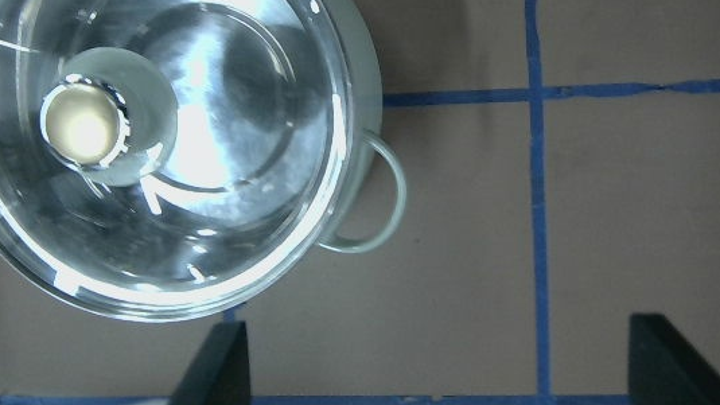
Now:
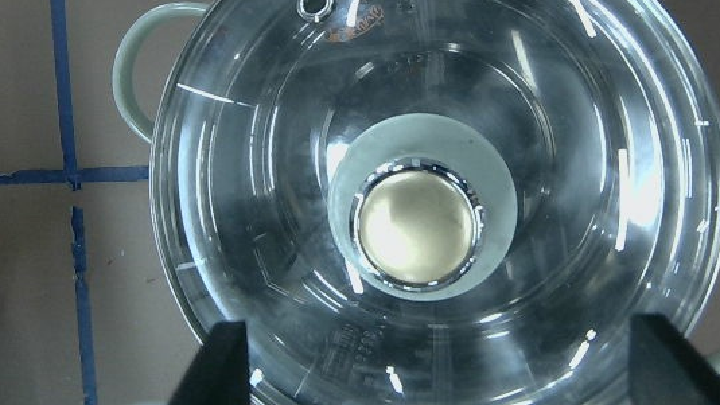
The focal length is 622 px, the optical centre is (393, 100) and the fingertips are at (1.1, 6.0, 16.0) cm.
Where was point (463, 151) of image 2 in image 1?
[134, 75]
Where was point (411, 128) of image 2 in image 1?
[98, 58]
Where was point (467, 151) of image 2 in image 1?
[138, 75]
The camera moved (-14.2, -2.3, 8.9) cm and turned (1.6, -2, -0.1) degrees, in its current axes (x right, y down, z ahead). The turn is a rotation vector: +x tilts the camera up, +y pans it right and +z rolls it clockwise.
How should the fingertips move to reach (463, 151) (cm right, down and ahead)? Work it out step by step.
Same point in image 1: (134, 75)
Lens distortion: small
Without the rotation = (134, 75) rotated by (-1.6, 2, 0.1) degrees = (159, 92)
Disparity in x = 159 - 463 = -304 px
Pixels from centre = 159 - 393 = -234 px
Depth = (focal length * move right - pixels from centre * move ahead) / disparity = (622 * (-14.2) - (-234) * 8.9) / (-304) = (-8832.4 - (-2082.6)) / (-304) = -6749.8 / (-304) = 22.2 cm
Right of the camera = (x - centre x) * depth / focal length = (463 - 393) * 22.2 / 622 = 2.5 cm
Down from the camera = (y - centre y) * depth / focal length = (151 - 100) * 22.2 / 622 = 1.8 cm
From the fingertips = (right, down, depth) - fingertips = (2.5, 1.8, 22.2) - (1.1, 6.0, 16.0) = (1.4, -4.2, 6.2) cm
Would the fingertips close on that exact spot? no
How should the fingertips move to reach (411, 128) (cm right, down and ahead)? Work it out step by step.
Same point in image 1: (98, 58)
Lens distortion: small
Without the rotation = (98, 58) rotated by (-1.6, 2, 0.1) degrees = (125, 75)
Disparity in x = 125 - 411 = -286 px
Pixels from centre = 125 - 393 = -268 px
Depth = (focal length * move right - pixels from centre * move ahead) / disparity = (622 * (-14.2) - (-268) * 8.9) / (-286) = (-8832.4 - (-2385.2)) / (-286) = -6447.2 / (-286) = 22.5 cm
Right of the camera = (x - centre x) * depth / focal length = (411 - 393) * 22.5 / 622 = 0.7 cm
Down from the camera = (y - centre y) * depth / focal length = (128 - 100) * 22.5 / 622 = 1.0 cm
From the fingertips = (right, down, depth) - fingertips = (0.7, 1.0, 22.5) - (1.1, 6.0, 16.0) = (-0.4, -5.0, 6.5) cm
Would the fingertips close on that exact spot? no
